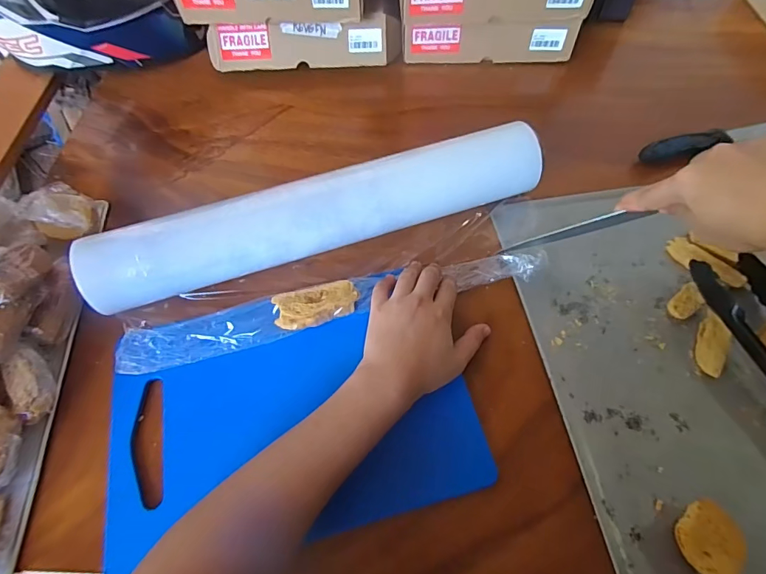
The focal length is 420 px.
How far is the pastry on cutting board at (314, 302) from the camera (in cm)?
44.6
